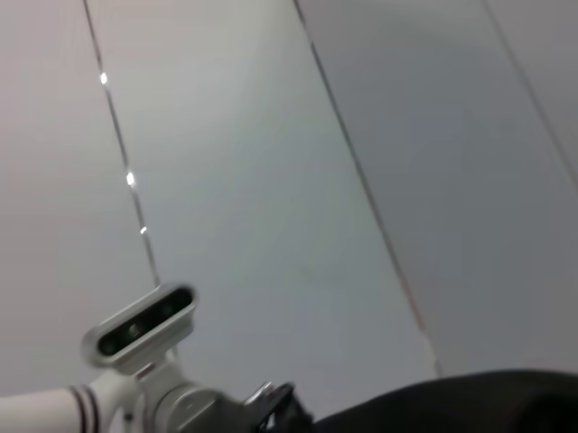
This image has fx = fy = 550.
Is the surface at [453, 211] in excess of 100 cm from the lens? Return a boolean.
False
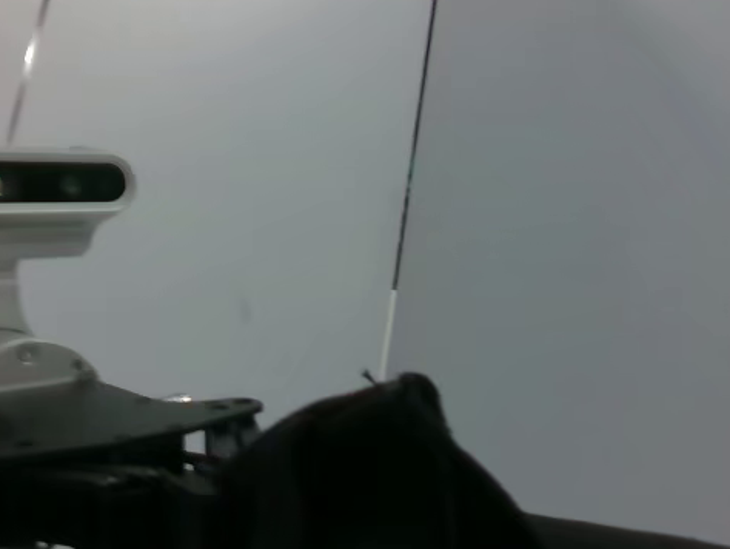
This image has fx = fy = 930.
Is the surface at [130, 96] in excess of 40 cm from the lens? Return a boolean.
True
